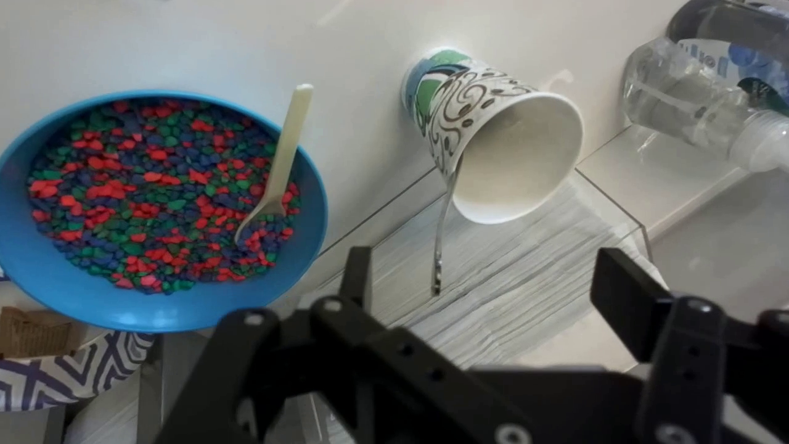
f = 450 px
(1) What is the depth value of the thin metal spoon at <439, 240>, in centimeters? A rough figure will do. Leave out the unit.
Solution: 37
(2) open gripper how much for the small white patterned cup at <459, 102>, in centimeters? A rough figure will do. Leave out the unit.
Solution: 11
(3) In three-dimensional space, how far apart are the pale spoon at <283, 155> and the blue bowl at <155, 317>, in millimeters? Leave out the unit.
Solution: 154
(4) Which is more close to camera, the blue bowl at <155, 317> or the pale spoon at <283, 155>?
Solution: pale spoon
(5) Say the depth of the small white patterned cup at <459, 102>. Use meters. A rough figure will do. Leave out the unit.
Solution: 0.26
